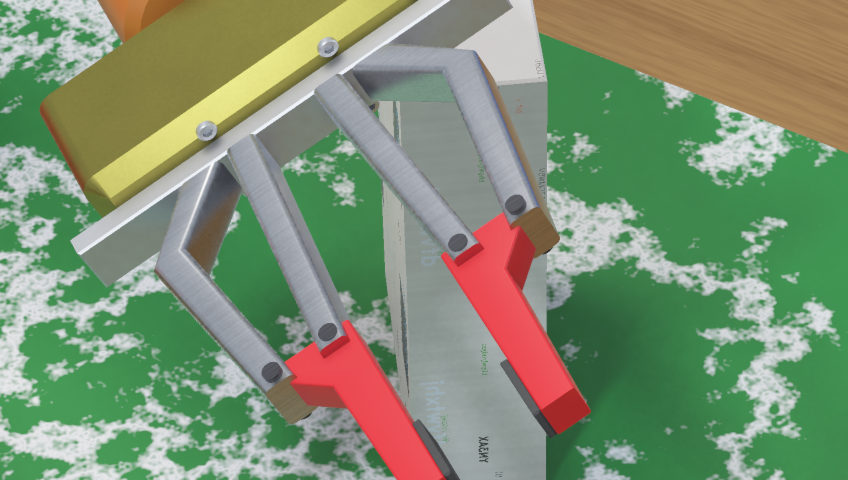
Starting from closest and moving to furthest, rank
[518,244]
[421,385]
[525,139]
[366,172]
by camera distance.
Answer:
[518,244] < [525,139] < [421,385] < [366,172]

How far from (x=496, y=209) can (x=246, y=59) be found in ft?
0.533

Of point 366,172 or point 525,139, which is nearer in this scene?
point 525,139

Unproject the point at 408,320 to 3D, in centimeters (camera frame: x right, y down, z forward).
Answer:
(-0.4, 2.3, 100.3)

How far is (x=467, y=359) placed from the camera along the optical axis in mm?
1017

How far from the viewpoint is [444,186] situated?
96.6 centimetres

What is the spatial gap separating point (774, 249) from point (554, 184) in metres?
0.075

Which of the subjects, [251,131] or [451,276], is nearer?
[251,131]

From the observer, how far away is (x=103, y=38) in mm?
1205

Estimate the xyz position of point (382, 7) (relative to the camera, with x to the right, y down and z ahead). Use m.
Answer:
(-0.010, -0.054, 0.825)

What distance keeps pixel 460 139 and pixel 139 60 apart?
136 mm

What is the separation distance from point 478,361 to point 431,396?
1.9cm

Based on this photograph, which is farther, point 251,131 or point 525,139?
point 525,139

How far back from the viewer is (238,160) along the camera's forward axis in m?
0.820

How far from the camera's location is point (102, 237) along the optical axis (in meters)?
0.826

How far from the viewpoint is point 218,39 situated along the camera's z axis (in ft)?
2.742

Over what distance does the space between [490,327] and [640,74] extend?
43.4 centimetres

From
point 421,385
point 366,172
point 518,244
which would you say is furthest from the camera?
point 366,172

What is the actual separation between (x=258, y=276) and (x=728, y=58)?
0.979 metres

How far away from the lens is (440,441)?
1.041 metres

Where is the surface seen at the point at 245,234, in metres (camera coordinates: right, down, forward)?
(-0.057, -0.002, 1.139)

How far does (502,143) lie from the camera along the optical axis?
790mm

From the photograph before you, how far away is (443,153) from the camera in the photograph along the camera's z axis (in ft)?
3.141
